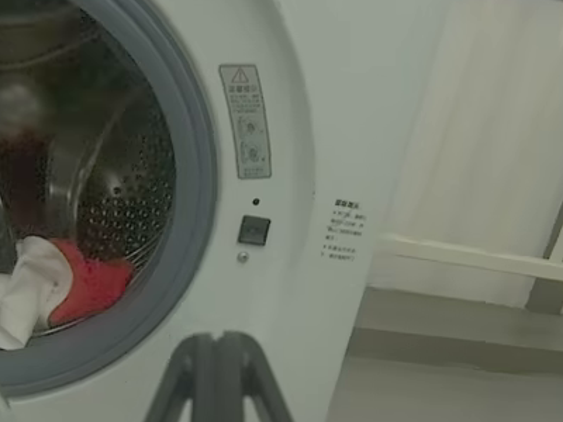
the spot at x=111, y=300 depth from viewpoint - 22 inches.
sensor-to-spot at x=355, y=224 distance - 20 inches.
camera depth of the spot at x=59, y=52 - 27 inches.
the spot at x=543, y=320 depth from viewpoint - 66 inches.
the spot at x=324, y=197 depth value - 19 inches.
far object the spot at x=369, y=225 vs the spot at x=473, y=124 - The spot at x=473, y=124.
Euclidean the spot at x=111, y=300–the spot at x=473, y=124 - 45 inches.
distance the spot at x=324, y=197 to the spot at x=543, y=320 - 53 inches.
